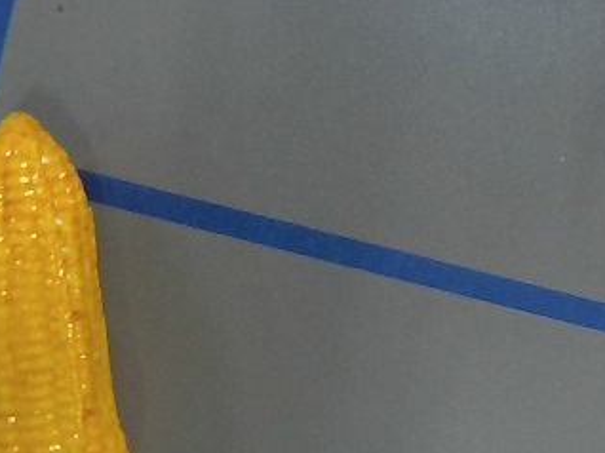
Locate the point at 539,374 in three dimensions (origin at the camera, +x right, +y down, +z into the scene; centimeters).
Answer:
(8.2, 5.1, 29.7)

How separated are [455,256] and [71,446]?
139 mm

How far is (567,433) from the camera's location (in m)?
0.295

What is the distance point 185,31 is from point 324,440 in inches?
5.85

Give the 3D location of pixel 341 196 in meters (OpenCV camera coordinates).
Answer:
(0.014, -0.010, 0.304)

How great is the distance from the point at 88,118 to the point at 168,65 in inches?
1.30

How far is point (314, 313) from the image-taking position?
0.304 m

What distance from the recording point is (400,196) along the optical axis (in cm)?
30.2

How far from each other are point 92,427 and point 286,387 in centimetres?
6.6

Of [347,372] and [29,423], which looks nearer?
[29,423]

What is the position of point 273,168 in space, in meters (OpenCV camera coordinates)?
(-0.010, -0.020, 0.306)

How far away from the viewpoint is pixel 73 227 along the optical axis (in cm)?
28.3

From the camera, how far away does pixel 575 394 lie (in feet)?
0.970

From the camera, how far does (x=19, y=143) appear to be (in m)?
0.284

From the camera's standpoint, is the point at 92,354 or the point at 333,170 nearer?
the point at 92,354

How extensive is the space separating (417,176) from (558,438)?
10.4 centimetres

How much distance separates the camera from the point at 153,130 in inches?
12.21

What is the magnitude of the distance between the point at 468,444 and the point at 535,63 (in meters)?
0.134

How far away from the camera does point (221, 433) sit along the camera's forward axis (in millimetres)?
306

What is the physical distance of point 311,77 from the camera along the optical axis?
30.6 centimetres
